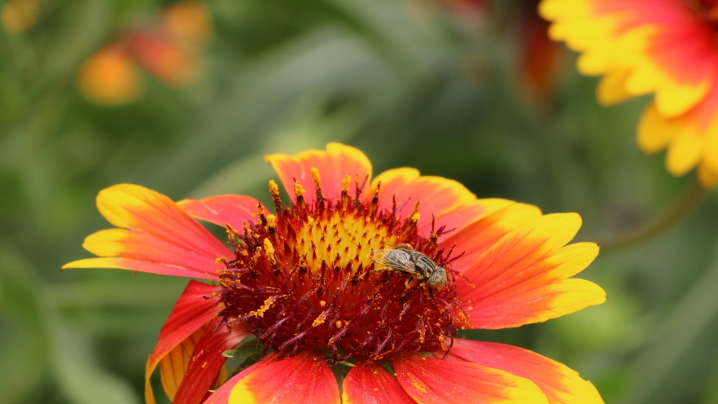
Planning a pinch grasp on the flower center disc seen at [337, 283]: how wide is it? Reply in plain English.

Somewhere near 2.8 cm.

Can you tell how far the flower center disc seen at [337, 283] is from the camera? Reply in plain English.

Estimated at 14.5 cm.

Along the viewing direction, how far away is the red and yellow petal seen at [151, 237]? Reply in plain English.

14.3 cm, roughly.

